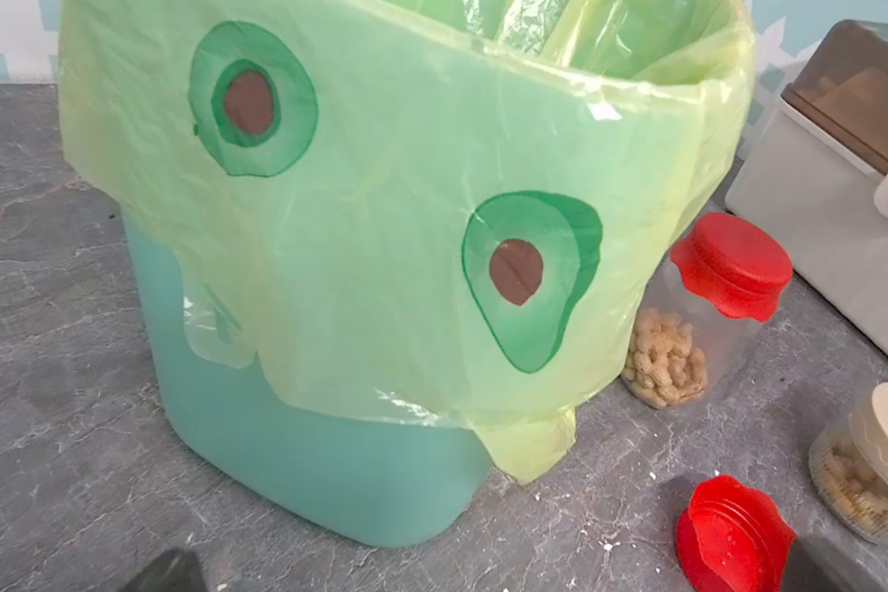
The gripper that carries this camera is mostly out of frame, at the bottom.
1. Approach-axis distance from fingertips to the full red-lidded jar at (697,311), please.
25.3 cm.
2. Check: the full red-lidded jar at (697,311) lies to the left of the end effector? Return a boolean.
False
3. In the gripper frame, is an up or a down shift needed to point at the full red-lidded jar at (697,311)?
Down.
